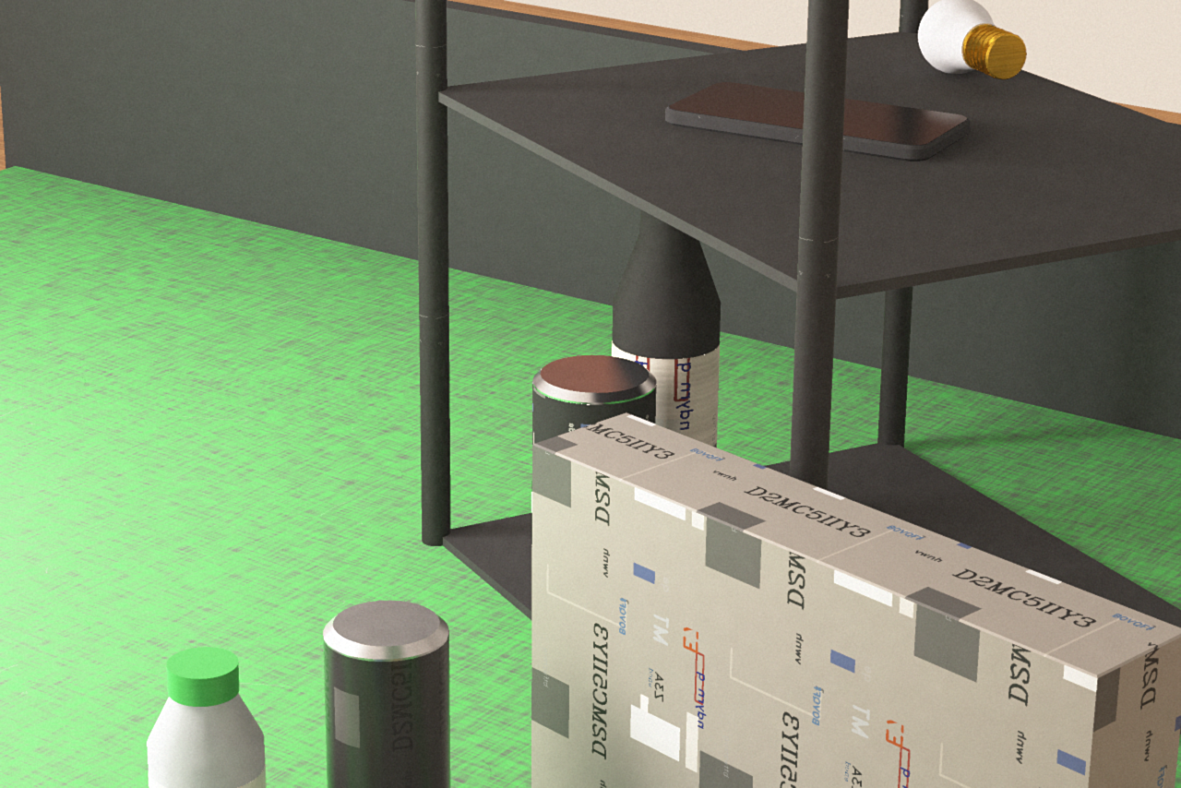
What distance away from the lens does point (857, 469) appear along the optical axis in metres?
1.653

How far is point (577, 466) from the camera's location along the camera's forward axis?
3.810ft

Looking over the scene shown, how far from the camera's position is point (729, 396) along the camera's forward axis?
1782 millimetres

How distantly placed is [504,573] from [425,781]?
1.180 ft

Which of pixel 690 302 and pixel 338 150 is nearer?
pixel 690 302

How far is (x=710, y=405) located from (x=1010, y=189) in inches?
10.96

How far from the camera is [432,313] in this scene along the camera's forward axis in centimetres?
150.3

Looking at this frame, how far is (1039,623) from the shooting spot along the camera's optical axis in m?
1.017

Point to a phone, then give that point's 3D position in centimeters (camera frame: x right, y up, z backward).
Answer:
(786, 121), at (9.9, 13.8, -137.8)

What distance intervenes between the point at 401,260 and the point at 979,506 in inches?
23.55

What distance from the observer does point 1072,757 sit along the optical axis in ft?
3.260

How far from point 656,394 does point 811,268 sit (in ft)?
1.211

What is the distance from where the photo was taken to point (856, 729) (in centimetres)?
107.4

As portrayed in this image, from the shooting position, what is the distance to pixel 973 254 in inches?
47.37

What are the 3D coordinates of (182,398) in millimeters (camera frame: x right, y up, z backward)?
(-264, -3, -1769)

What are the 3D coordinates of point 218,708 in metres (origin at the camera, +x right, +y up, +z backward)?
(-0.155, -0.131, -1.138)

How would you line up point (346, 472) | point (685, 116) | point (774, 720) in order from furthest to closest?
point (346, 472), point (685, 116), point (774, 720)

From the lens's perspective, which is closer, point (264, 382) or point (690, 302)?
point (690, 302)
